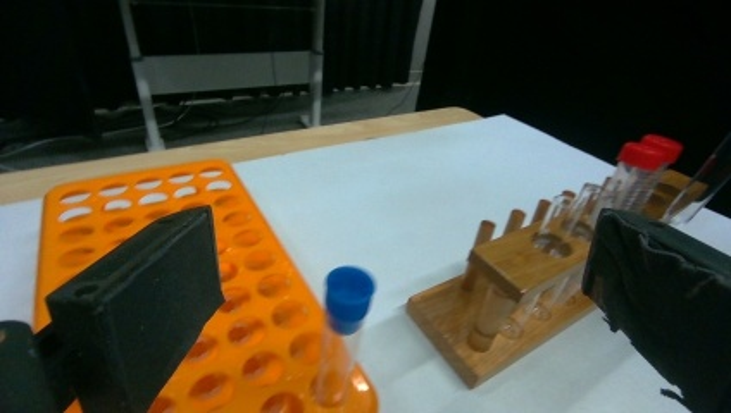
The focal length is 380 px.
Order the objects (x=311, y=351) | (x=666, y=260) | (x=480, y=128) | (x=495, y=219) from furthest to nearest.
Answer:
(x=480, y=128) → (x=495, y=219) → (x=311, y=351) → (x=666, y=260)

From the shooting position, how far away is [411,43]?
2.569m

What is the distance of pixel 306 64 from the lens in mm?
1786

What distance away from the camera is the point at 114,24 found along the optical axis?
1708 millimetres

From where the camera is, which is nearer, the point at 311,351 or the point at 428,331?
the point at 311,351

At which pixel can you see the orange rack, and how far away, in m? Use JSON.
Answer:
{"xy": [242, 314], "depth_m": 0.191}

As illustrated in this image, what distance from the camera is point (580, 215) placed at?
21.9 centimetres

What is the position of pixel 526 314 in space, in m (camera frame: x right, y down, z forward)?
(0.105, 0.070, 0.244)

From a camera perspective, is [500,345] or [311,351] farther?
[500,345]

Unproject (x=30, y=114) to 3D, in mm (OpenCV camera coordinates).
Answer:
(-1328, -369, 1471)

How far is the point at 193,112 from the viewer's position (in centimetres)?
195.8

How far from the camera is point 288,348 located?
179 millimetres

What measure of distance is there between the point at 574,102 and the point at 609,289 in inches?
44.21

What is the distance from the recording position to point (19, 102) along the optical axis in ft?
4.782

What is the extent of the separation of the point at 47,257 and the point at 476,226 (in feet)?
1.061

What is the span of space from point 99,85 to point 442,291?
2.144 metres

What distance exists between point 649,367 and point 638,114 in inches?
33.66

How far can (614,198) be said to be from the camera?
0.742 feet
